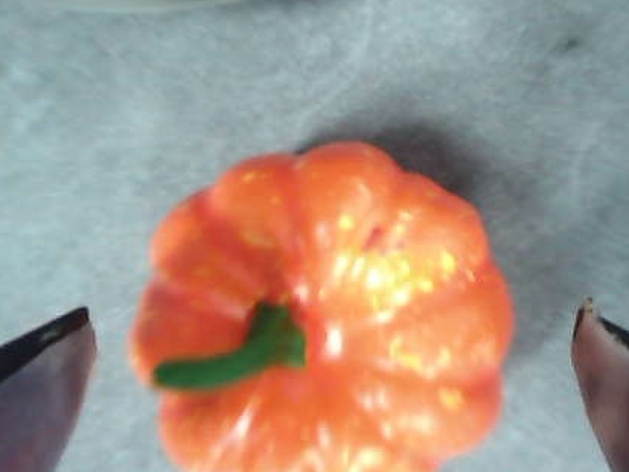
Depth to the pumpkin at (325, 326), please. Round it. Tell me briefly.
Roughly 14 cm.

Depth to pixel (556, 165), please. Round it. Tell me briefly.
Roughly 18 cm.

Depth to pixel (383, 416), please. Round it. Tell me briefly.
Roughly 14 cm.

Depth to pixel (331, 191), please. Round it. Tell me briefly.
Roughly 14 cm.

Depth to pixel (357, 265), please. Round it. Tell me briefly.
Roughly 14 cm.

